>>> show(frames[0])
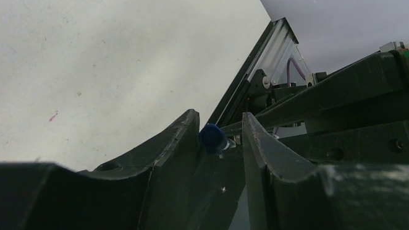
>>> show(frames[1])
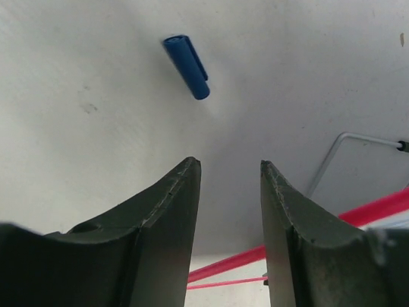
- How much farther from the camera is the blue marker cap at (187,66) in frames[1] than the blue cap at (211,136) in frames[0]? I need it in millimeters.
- 55 mm.
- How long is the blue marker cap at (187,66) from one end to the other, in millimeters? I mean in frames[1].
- 42 mm.
